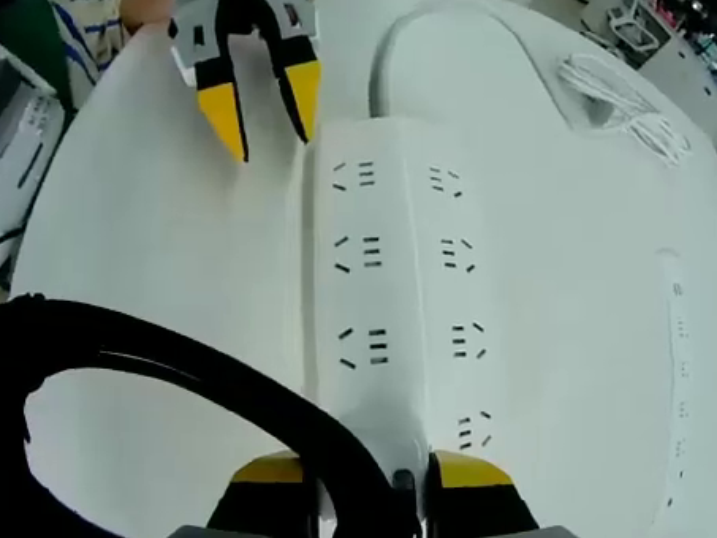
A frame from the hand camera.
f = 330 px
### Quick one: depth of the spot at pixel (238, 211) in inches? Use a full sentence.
The camera sees the spot at pixel (238, 211) at a depth of 8.0 inches.

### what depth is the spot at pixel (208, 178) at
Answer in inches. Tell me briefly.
The spot at pixel (208, 178) sits 8.1 inches from the camera.

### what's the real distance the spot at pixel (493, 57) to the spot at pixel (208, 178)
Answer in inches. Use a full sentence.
The straight-line distance between the spot at pixel (493, 57) and the spot at pixel (208, 178) is 12.1 inches.

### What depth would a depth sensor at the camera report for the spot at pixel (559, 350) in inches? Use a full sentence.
Relative to the camera, the spot at pixel (559, 350) sits at a depth of 7.7 inches.

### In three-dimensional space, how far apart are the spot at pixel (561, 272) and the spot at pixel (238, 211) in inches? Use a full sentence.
The Euclidean distance from the spot at pixel (561, 272) to the spot at pixel (238, 211) measures 9.0 inches.

